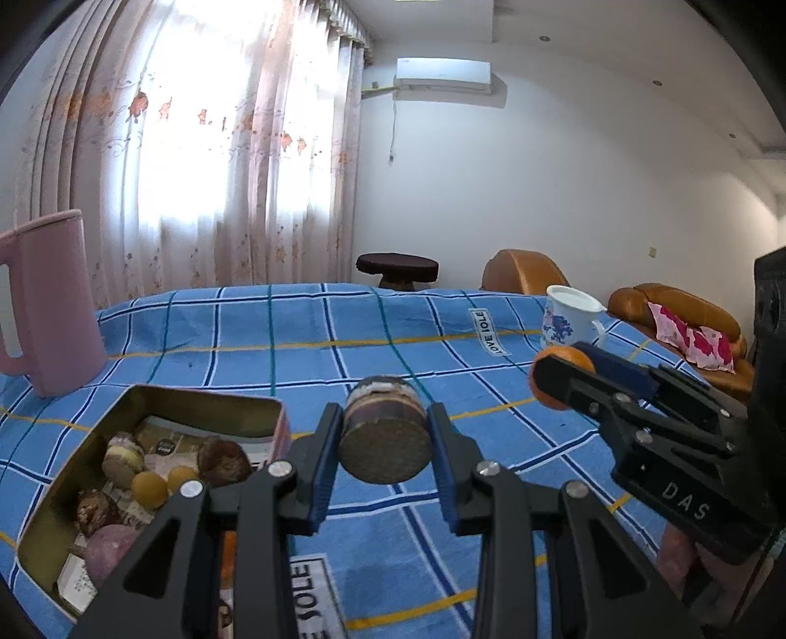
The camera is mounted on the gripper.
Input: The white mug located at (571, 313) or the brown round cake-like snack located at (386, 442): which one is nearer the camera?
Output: The brown round cake-like snack is closer to the camera.
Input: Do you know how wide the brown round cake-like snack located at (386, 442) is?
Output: 2.8 cm or so.
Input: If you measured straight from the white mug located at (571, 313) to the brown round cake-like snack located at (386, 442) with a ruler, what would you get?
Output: Around 39.5 cm, point to point.
